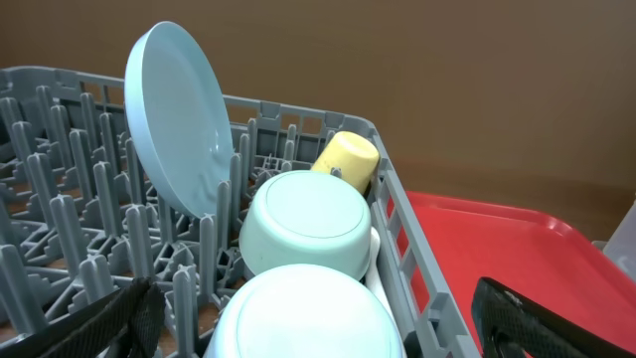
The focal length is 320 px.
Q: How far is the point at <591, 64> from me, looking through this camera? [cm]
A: The camera is 56.2 cm from the point at <591, 64>.
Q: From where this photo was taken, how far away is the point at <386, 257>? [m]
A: The depth is 0.290 m.
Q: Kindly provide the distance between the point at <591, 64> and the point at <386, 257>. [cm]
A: My estimate is 57.0 cm.
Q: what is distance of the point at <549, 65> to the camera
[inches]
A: Maybe 22.1 in.
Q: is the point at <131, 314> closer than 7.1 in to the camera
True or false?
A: true
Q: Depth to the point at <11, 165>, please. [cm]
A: The depth is 37.0 cm.
